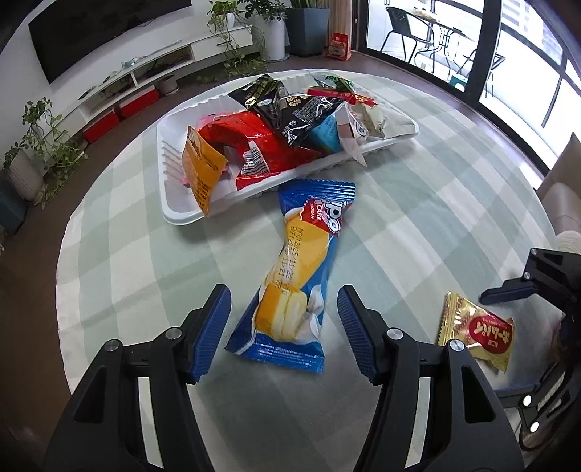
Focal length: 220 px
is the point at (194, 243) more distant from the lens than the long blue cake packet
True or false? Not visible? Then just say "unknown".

True.

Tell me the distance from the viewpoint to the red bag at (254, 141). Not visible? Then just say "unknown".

172 millimeters.

